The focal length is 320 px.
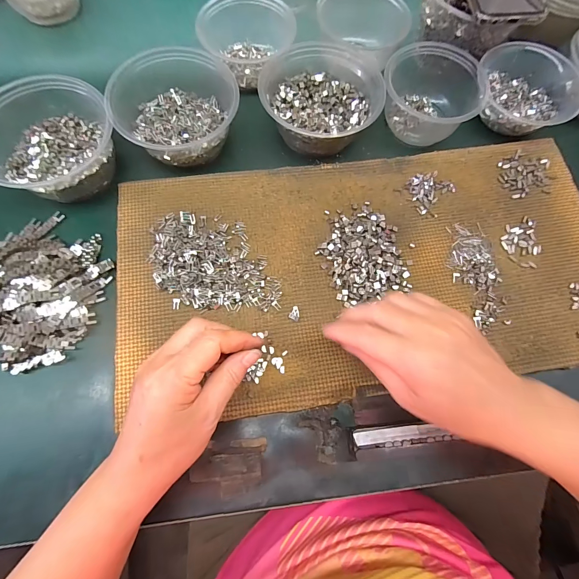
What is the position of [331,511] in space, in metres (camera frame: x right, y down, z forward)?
(0.045, 0.237, 0.342)

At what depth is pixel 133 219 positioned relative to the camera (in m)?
0.348

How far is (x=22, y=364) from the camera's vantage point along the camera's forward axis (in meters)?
0.301

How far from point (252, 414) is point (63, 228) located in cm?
28.7

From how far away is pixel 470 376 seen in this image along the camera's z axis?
0.203m

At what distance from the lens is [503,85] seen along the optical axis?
1.319 feet

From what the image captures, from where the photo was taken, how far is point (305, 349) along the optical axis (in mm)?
311

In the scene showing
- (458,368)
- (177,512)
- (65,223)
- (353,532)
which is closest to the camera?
(458,368)

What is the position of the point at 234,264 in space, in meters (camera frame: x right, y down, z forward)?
(-0.057, -0.027, 0.333)

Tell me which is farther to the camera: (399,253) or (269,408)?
(399,253)

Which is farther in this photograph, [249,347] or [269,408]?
[269,408]

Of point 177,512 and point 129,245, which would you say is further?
point 129,245

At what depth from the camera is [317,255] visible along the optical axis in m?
0.342

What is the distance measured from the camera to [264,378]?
0.994 ft

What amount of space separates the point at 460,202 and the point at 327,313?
20.8 centimetres

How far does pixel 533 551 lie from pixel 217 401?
1.210 meters

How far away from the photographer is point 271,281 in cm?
33.0

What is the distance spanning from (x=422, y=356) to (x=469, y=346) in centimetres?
3.7

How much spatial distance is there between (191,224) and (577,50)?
49.8 centimetres

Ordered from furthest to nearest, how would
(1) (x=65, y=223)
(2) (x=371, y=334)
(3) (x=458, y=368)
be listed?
(1) (x=65, y=223)
(2) (x=371, y=334)
(3) (x=458, y=368)

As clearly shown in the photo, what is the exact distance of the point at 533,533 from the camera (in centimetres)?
92.3

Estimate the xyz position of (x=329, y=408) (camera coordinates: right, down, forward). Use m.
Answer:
(0.038, 0.113, 0.304)

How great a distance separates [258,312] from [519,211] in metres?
0.320
